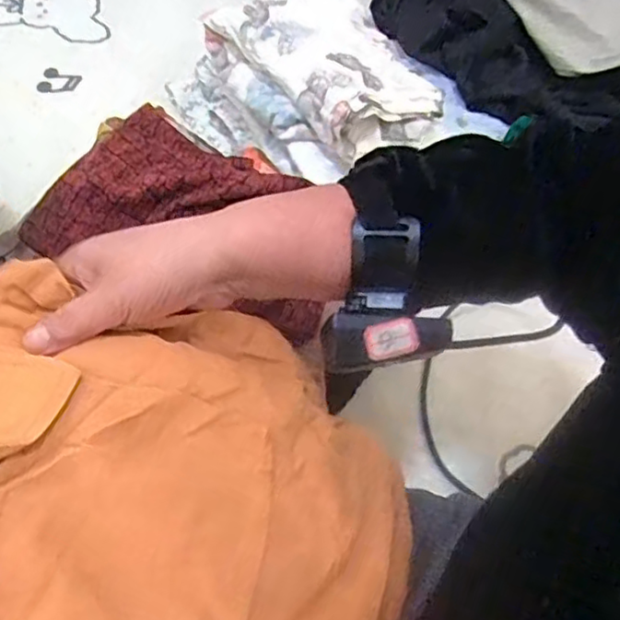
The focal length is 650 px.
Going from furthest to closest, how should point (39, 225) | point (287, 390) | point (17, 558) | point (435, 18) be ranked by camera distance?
1. point (435, 18)
2. point (39, 225)
3. point (287, 390)
4. point (17, 558)

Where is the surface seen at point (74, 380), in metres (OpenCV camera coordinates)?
(-0.119, 0.036, 0.319)

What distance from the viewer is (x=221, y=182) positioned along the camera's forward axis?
1.555 feet

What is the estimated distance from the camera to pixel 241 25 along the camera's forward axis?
0.62 m

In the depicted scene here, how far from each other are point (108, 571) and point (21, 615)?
0.125ft

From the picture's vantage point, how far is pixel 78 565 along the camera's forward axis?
27.7 cm

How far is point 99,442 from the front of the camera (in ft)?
1.00

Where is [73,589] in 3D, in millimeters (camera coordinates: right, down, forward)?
(-102, 120, 272)

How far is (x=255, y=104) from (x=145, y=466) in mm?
405

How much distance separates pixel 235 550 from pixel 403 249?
6.85 inches

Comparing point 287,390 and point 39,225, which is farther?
point 39,225

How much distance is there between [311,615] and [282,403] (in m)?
0.11

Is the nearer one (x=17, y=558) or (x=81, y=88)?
(x=17, y=558)

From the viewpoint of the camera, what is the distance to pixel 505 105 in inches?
31.37

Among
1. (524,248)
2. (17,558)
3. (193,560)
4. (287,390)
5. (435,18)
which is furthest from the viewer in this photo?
(435,18)

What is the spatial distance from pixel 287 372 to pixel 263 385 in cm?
2.6

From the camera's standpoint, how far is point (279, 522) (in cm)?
32.3

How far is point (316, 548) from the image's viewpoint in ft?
1.06

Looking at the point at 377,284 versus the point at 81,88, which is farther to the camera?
the point at 81,88

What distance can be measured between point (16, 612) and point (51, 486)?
0.05m

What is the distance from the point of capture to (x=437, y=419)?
54.0 cm

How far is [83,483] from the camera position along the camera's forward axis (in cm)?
29.1

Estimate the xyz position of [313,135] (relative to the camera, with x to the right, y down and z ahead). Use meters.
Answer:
(0.002, -0.154, 0.580)
